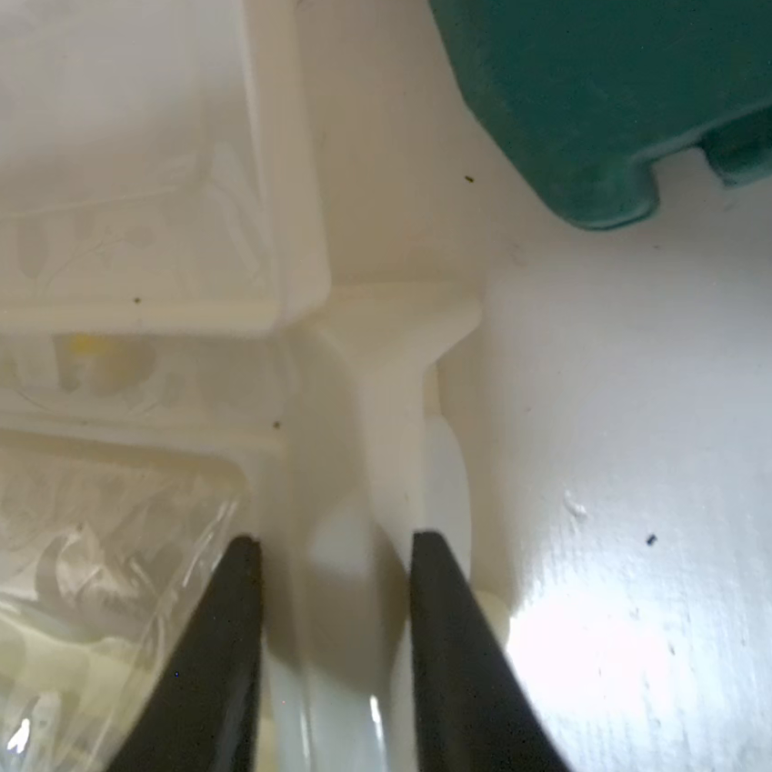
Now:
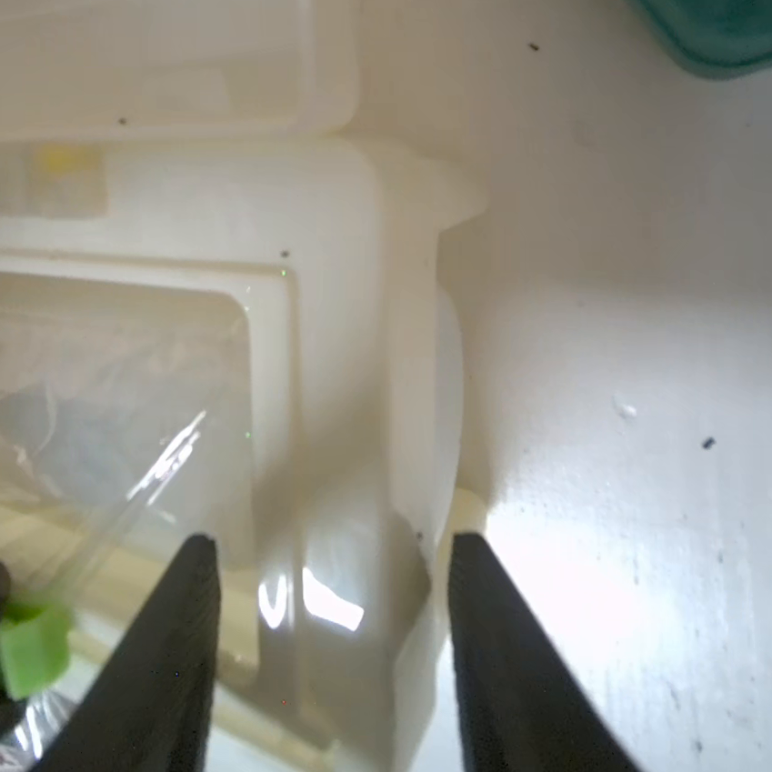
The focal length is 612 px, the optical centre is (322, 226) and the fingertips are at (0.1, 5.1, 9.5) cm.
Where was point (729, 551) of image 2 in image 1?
[680, 644]
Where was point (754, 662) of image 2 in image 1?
[713, 753]
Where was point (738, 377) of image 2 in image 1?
[672, 477]
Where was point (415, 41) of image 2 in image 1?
[372, 174]
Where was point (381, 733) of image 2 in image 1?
out of view
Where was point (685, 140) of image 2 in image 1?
[604, 263]
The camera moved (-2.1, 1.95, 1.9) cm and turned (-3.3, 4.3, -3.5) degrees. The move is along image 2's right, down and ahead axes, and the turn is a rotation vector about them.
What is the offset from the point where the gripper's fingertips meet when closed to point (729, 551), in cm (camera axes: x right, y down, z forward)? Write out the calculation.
Match in image 1: (680, 644)
Lens distortion: small
Without the rotation = (680, 644) rotated by (3.3, -4.3, 3.5) degrees = (587, 598)
Shift in x = 587 - 729 = -142 px
Pixels from centre = 587 - 322 = 265 px
Depth = (focal length * move right - pixels from centre * move ahead) / shift = (612 * (-2.1) - 265 * 1.9) / (-142) = (-1285.2 - 503.5) / (-142) = -1788.7 / (-142) = 12.6 cm
Right of the camera ~ 8.4 cm
Down from the camera ~ 6.3 cm
Offset = (right, down, depth) - fingertips = (8.4, 6.3, 12.6) - (0.1, 5.1, 9.5) = (8.3, 1.2, 3.1) cm
Would the fingertips close on that exact spot? no
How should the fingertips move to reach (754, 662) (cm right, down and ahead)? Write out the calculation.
Match in image 1: (713, 753)
Lens distortion: small
Without the rotation = (713, 753) rotated by (3.3, -4.3, 3.5) degrees = (607, 694)
Shift in x = 607 - 754 = -147 px
Pixels from centre = 607 - 322 = 285 px
Depth = (focal length * move right - pixels from centre * move ahead) / shift = (612 * (-2.1) - 285 * 1.9) / (-147) = (-1285.2 - 541.5) / (-147) = -1826.7 / (-147) = 12.4 cm
Right of the camera ~ 8.8 cm
Down from the camera ~ 8.3 cm
Offset = (right, down, depth) - fingertips = (8.8, 8.3, 12.4) - (0.1, 5.1, 9.5) = (8.7, 3.2, 2.9) cm
Would the fingertips close on that exact spot? no
